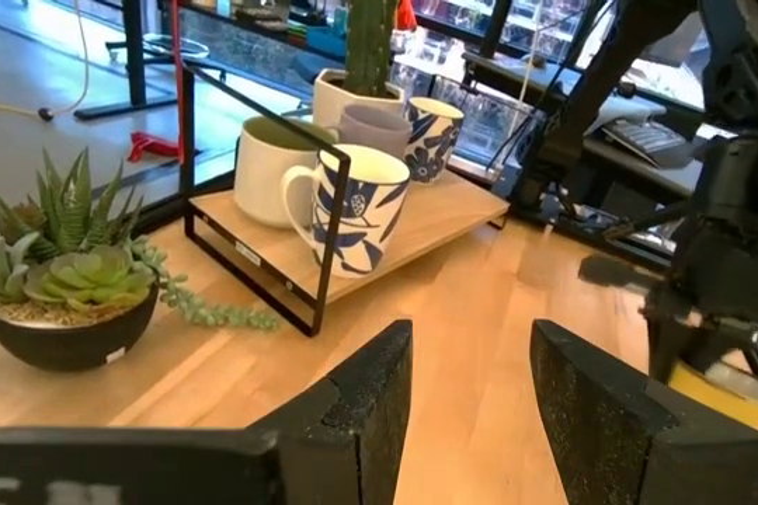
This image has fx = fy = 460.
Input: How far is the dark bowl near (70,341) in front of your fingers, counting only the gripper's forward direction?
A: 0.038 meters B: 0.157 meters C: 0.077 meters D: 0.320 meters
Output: B: 0.157 meters
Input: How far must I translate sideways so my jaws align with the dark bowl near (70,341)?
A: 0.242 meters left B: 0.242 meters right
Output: A: 0.242 meters left
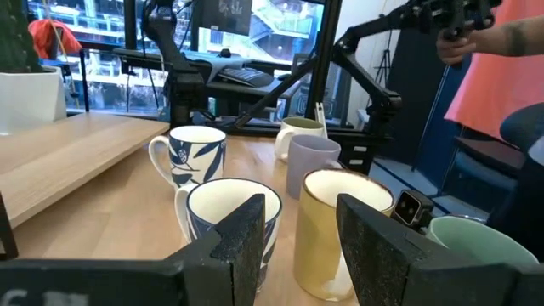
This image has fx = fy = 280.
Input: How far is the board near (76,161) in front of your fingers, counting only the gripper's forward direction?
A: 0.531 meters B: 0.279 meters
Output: B: 0.279 meters
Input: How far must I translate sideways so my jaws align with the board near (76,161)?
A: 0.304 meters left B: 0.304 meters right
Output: A: 0.304 meters left
